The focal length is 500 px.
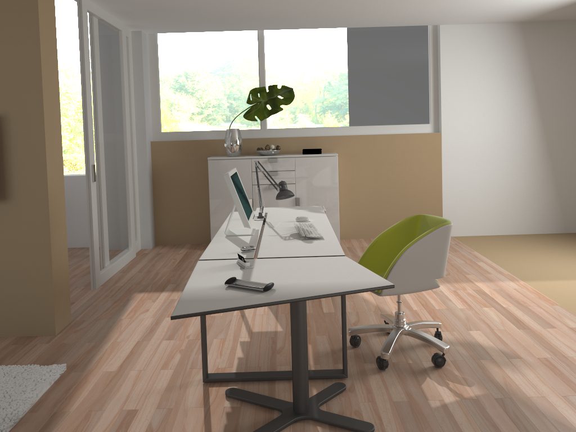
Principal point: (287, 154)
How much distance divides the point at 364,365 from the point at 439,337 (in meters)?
0.57

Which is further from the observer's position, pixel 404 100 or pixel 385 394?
pixel 404 100

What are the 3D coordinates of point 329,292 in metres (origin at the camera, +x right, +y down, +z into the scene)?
(0.17, 0.58, 2.09)

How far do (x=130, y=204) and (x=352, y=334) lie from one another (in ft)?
10.8

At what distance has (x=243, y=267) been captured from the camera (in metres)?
2.50

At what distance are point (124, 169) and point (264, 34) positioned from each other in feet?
7.78

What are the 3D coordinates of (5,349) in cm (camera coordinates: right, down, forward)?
(-186, 128, 326)

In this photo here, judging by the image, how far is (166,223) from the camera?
6198 millimetres

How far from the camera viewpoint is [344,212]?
6.20m

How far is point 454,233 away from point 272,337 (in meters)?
3.64

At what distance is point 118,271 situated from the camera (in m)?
5.04

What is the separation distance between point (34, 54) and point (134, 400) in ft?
7.58

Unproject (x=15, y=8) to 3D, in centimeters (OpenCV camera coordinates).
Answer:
(-185, -99, 336)

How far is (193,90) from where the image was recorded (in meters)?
6.23

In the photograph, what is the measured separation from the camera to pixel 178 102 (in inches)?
245

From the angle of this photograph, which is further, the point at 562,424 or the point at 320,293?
the point at 562,424

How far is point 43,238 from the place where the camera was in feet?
11.3

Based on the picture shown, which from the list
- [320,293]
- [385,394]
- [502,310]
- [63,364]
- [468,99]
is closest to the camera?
[320,293]

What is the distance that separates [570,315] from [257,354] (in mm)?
2257

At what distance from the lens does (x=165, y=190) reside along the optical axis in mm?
6178

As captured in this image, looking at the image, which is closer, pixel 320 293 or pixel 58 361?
pixel 320 293

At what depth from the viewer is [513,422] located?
2297 millimetres

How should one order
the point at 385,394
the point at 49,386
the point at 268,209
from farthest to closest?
the point at 268,209, the point at 49,386, the point at 385,394
